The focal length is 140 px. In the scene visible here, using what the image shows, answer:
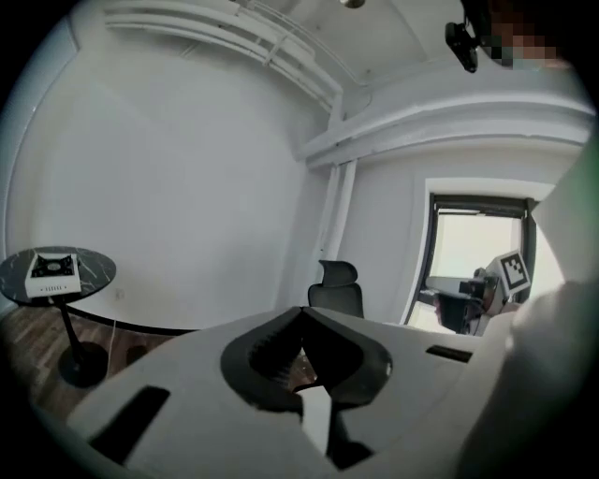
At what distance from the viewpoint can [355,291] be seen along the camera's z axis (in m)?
0.95

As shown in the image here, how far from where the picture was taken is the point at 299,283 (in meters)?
1.72

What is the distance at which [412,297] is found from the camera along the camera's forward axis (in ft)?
2.96

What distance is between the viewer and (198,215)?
3.264ft

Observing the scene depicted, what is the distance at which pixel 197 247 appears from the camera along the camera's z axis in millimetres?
1012

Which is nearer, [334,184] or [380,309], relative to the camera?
[380,309]

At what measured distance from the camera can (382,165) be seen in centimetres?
116.4

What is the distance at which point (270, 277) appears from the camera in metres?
1.46

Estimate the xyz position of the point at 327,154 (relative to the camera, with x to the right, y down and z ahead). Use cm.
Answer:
(28.5, -86.2, 132.4)

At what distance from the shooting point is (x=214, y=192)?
1044mm

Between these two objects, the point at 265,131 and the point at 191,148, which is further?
the point at 265,131

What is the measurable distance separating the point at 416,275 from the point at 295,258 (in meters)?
1.21

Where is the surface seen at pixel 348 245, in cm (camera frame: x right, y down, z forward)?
(47.6, 7.3, 132.6)

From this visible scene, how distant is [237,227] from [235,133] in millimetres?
878

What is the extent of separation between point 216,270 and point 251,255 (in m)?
0.35

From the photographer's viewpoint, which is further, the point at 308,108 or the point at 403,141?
the point at 308,108

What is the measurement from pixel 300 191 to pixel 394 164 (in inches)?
39.33

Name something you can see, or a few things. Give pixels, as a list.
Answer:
- table [56, 268]
